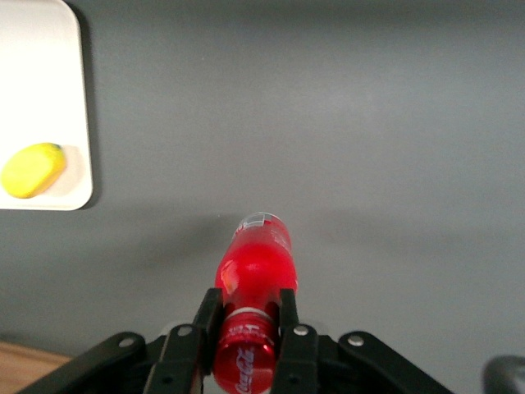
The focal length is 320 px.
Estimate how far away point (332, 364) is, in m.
0.097
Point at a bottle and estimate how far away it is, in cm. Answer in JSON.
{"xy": [256, 268], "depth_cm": 16.5}
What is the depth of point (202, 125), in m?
0.425
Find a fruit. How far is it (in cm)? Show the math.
Position in the image: (35, 166)
Edges: (23, 149), (43, 190)
Span in the image = sqrt((43 - 23)**2 + (190 - 149)**2) = 46 px
Actual span ~ 5.6 cm
Depth = focal length * actual span / span in the image = 320 * 5.6 / 46 = 39.0 cm
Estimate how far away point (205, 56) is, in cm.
40.6
